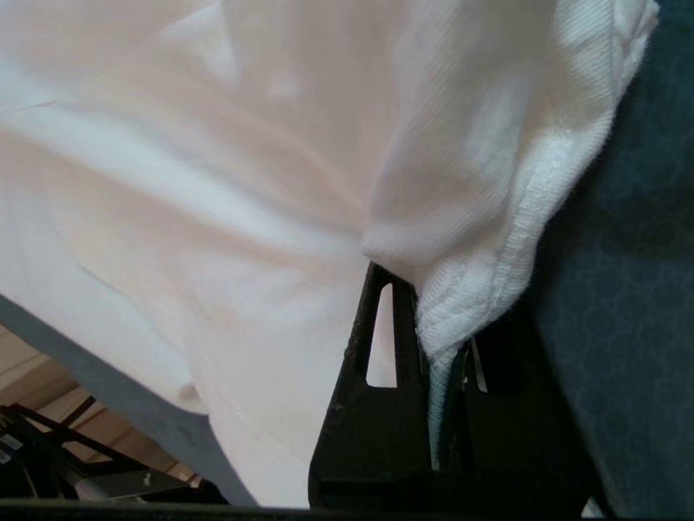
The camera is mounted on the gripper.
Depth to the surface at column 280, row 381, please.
Approximately 6.5 in
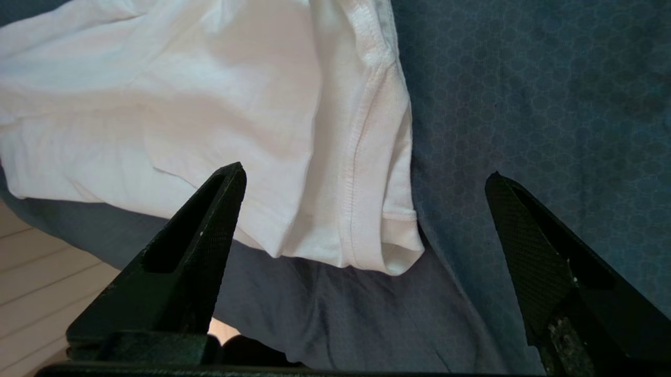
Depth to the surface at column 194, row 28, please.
Approximately 9.0 in
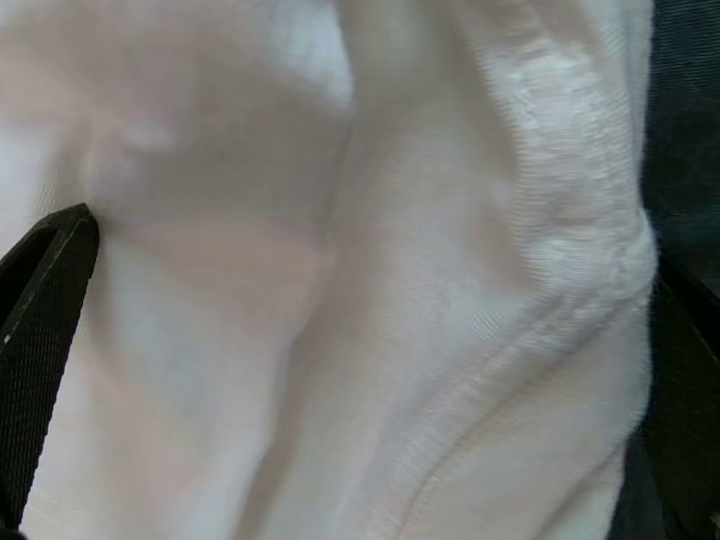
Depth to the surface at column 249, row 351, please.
Approximately 4.7 in
